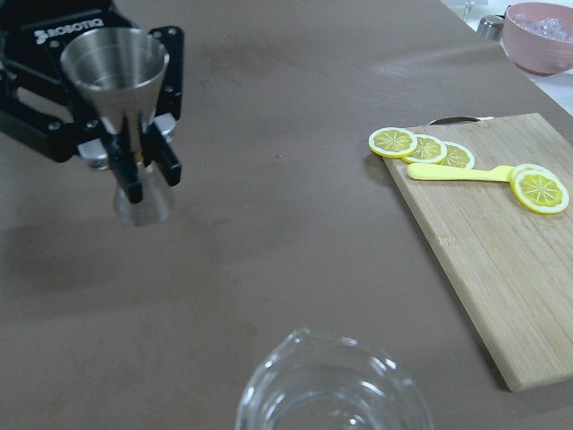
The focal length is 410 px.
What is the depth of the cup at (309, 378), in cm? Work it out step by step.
True size: about 12.9 cm
Edges: (251, 378), (410, 378)
Size in pixels = 410 - 251 = 159 px
Distance = focal length * true size / size in pixels = 410 * 12.9 / 159 = 33.3 cm
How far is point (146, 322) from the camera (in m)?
0.364
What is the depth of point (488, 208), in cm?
44.4
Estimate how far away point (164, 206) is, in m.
0.298
